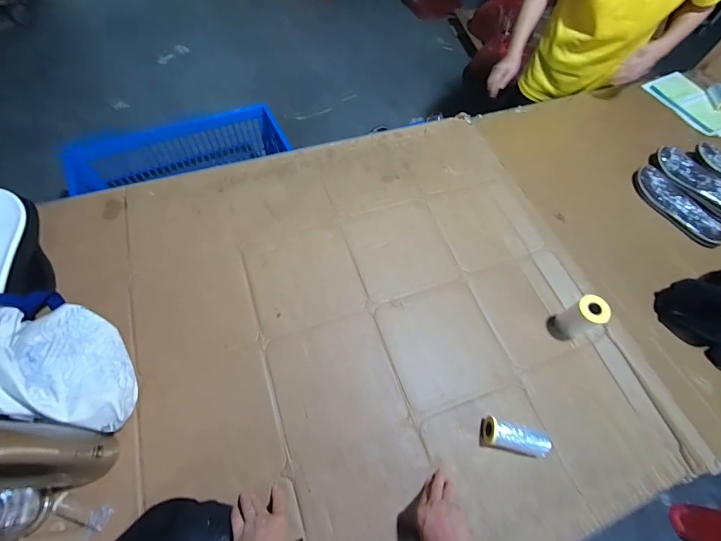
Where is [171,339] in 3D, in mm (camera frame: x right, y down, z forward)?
(-383, 139, 681)

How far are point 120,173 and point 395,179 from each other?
1.30m

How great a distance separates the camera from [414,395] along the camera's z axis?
0.68 metres

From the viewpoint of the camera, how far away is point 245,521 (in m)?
0.49

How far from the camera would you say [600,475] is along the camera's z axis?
622mm

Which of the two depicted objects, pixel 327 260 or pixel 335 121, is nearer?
pixel 327 260

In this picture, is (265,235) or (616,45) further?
(616,45)

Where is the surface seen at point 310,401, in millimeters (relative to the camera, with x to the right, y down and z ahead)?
(-96, 252, 647)

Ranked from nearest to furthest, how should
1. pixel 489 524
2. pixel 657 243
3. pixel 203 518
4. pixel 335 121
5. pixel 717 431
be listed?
pixel 203 518, pixel 489 524, pixel 717 431, pixel 657 243, pixel 335 121

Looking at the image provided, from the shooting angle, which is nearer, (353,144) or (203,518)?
(203,518)

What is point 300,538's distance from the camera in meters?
0.55

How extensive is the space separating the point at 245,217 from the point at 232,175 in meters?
0.14

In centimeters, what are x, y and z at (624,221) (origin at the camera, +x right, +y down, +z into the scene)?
(66.7, -12.3, 84.9)

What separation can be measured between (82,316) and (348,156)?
70.2cm

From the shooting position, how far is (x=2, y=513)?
19.31 inches

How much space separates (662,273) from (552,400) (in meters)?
0.41

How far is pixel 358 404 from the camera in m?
0.66

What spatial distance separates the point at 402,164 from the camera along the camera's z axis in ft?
3.10

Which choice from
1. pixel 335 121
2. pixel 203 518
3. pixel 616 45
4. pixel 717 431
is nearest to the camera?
pixel 203 518

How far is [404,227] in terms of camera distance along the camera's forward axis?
819 mm

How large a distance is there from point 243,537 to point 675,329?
0.93 metres

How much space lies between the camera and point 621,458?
63.4 cm

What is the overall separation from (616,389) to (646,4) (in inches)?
41.19
